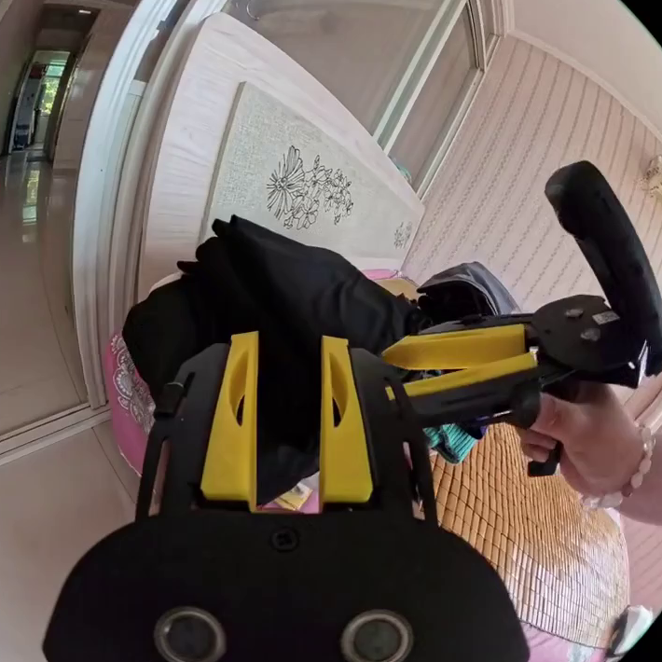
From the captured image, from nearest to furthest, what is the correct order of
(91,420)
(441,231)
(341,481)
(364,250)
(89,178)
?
(341,481), (89,178), (91,420), (364,250), (441,231)

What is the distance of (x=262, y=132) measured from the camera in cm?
50.8

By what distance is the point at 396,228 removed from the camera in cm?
151.2

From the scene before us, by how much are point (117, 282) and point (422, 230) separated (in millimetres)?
1888

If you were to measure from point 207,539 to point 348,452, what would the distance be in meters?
0.045

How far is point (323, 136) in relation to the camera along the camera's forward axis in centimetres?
67.0

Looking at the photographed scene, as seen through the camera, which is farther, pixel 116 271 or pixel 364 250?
pixel 364 250

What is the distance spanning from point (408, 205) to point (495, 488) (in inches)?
59.66

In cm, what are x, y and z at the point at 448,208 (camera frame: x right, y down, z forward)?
(84.6, -84.7, 164.2)

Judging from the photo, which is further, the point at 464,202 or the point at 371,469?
the point at 464,202

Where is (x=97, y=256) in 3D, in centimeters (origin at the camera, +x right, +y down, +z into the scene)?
(-57.9, -19.2, 47.3)

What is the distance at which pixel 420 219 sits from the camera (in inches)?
70.87

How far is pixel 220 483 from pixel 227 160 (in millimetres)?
639

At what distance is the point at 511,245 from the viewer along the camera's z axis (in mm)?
1380

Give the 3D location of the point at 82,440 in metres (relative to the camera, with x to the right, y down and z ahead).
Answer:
(-0.904, 0.413, 0.631)

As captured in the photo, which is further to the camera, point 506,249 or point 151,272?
point 506,249

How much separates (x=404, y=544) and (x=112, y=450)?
3.636ft

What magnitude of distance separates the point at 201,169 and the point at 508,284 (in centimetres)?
168.5

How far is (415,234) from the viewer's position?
185.9cm

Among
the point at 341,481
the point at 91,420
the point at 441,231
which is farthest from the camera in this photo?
the point at 441,231

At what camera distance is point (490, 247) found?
1482mm

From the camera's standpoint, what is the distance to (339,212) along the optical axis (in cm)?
96.6

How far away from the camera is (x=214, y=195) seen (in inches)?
20.60
